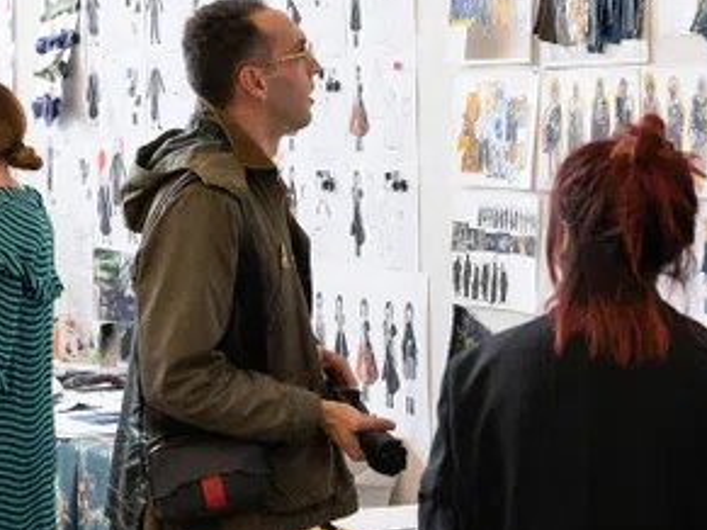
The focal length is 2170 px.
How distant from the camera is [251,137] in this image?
141 inches

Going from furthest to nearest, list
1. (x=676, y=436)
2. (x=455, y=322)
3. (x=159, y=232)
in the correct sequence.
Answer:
1. (x=455, y=322)
2. (x=159, y=232)
3. (x=676, y=436)

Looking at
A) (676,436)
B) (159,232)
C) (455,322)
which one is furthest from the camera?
(455,322)

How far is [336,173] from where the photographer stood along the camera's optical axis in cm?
592

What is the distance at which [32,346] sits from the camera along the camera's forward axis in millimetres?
4554

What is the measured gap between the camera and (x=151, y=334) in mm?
3435

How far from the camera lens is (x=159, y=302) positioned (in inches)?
135

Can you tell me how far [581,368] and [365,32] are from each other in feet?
10.5

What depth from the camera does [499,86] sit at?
5.12 meters

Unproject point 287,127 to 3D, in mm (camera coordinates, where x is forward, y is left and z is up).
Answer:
(3651, 111, 232)

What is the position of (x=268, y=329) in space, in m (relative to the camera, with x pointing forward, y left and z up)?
(3.50, 0.14, -0.10)

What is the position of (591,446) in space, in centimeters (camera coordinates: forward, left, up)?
(260, -28, -22)

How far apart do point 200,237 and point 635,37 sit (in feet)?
5.08

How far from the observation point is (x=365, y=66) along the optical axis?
18.8ft

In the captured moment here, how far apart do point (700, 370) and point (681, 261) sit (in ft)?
0.48

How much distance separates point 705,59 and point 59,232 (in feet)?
12.1

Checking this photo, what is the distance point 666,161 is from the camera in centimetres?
259

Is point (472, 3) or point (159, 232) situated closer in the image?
point (159, 232)

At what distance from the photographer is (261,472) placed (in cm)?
345

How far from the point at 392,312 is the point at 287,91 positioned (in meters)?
2.13

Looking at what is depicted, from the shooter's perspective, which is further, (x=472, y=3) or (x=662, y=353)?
(x=472, y=3)

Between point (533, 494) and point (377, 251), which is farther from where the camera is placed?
point (377, 251)

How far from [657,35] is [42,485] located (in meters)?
1.61
